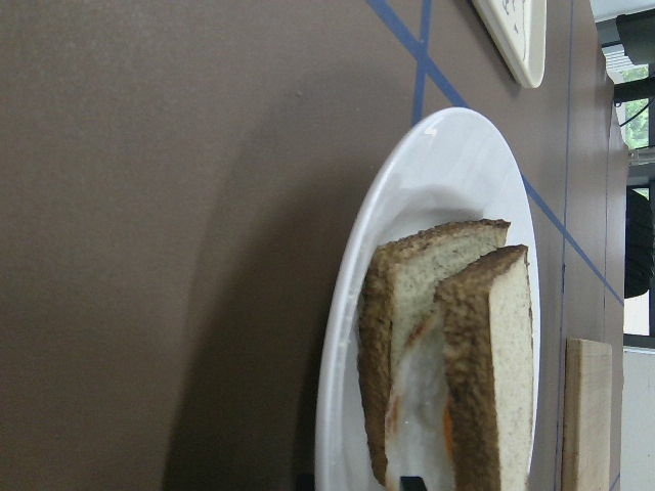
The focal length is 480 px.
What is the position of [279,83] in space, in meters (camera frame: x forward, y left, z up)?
(0.152, 0.015, 0.053)

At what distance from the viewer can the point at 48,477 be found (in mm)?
96

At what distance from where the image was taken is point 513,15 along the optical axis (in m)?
0.37

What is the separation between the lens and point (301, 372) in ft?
0.53

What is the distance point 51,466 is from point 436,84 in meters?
0.23

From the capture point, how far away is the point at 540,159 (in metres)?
0.44

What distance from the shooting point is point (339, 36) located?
7.04 inches

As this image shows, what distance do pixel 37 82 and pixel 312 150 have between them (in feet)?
0.29

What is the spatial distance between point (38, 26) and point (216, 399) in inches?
3.83

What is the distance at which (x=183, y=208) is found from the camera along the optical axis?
0.12 meters

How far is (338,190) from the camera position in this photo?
6.99 inches

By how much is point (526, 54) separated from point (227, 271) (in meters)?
0.37

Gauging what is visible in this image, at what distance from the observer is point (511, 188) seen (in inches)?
9.60

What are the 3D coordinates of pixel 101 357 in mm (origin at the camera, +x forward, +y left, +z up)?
(105, 50, -24)

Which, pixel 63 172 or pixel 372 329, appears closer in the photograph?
pixel 63 172

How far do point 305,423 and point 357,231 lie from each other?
0.243ft

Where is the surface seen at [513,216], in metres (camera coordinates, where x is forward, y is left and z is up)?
(0.253, -0.098, 0.017)

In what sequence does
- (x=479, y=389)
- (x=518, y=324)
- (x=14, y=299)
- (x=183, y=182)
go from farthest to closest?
(x=518, y=324), (x=479, y=389), (x=183, y=182), (x=14, y=299)

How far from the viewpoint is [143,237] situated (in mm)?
113

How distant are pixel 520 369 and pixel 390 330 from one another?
65mm

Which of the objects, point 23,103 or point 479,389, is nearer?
point 23,103

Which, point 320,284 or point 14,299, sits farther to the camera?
point 320,284

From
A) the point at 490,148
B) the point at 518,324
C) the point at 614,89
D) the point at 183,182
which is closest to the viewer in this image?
the point at 183,182
